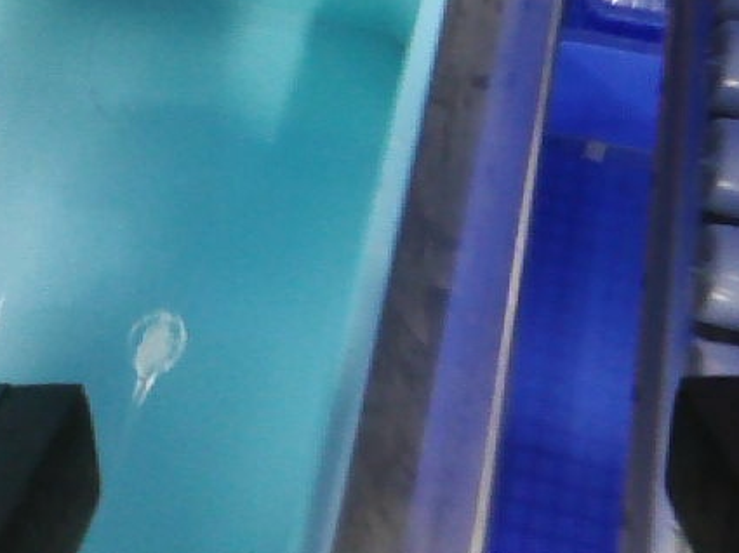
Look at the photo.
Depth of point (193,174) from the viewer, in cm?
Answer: 24.3 cm
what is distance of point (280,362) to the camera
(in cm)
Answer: 23.8 cm
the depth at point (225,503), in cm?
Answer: 23.3 cm
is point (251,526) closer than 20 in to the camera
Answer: yes
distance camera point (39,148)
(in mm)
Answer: 244 mm
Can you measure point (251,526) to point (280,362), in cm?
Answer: 4.3 cm
